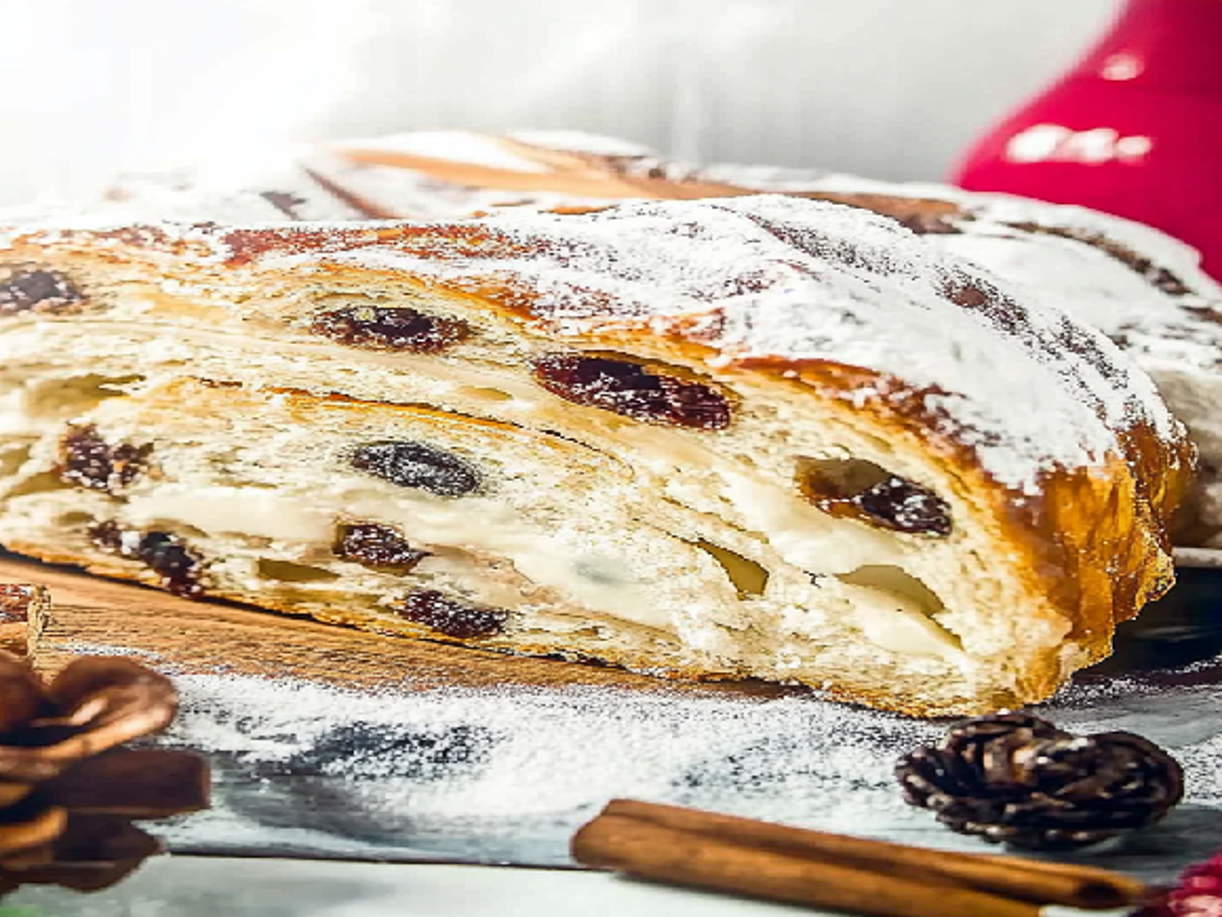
### Could you tell me how long the raisin at (633, 391) is in the real world (millimeters)? Number only.
19

